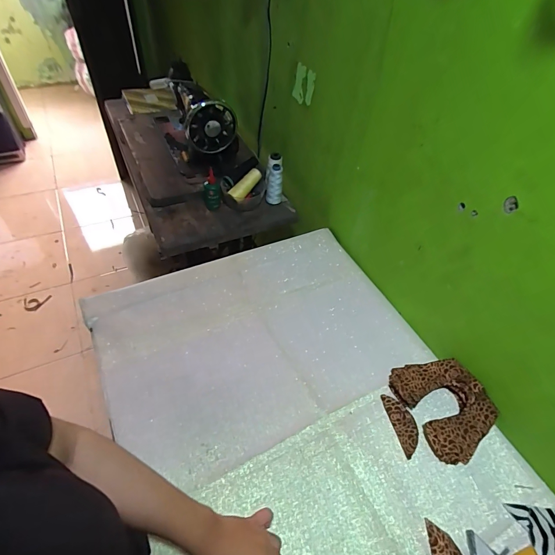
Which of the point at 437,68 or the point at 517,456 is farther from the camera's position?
the point at 517,456

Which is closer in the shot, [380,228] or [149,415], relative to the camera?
[149,415]

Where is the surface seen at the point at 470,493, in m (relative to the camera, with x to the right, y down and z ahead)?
(0.305, 0.342, 0.537)

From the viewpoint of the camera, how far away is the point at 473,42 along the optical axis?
0.452 meters

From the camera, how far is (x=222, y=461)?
1.770 ft

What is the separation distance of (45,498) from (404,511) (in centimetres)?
49.7

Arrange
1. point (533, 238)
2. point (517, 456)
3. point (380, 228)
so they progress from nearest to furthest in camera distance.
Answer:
point (533, 238), point (517, 456), point (380, 228)

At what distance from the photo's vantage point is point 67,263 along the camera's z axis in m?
1.684

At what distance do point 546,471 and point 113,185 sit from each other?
2.275 m

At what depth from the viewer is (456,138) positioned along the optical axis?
0.527 metres

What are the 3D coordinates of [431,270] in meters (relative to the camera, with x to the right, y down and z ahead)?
(0.288, -0.013, 0.635)

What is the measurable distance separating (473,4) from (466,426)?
627mm

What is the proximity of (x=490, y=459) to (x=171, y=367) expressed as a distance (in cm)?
57.8

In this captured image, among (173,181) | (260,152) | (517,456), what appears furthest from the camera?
(260,152)

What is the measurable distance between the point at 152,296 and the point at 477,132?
2.128 feet

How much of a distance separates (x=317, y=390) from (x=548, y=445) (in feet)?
1.217

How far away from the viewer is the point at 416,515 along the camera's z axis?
0.512m

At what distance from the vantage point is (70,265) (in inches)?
66.50

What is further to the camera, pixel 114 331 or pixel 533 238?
pixel 114 331

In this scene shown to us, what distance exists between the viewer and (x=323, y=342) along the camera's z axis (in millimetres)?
704

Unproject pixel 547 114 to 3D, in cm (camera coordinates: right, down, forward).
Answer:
(32.3, -19.5, 40.7)

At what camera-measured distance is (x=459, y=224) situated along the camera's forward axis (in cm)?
55.9

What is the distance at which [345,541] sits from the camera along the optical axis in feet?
1.600
